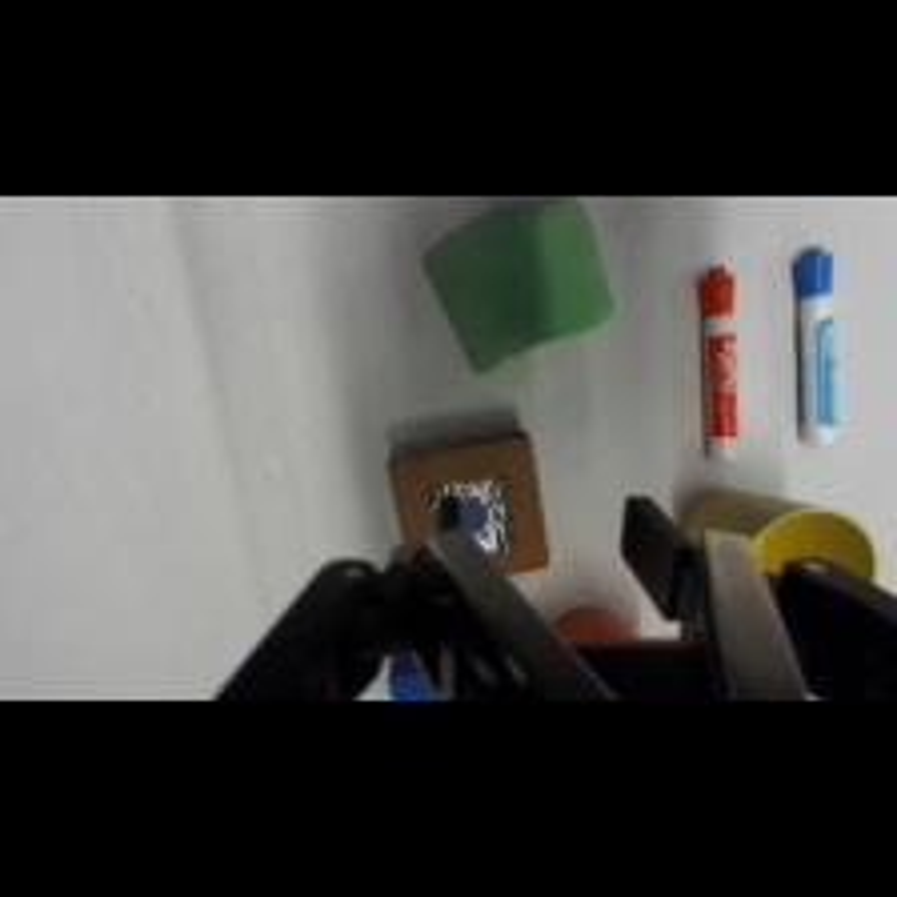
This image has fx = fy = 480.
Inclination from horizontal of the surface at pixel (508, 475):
3°
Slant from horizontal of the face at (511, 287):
24°
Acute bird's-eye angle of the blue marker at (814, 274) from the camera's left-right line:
80°
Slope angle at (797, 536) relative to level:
79°
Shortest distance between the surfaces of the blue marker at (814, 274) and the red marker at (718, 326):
4 cm
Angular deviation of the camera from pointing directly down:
10°
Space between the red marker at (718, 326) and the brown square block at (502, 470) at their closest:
13 cm
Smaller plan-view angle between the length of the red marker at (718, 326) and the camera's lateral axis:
84°
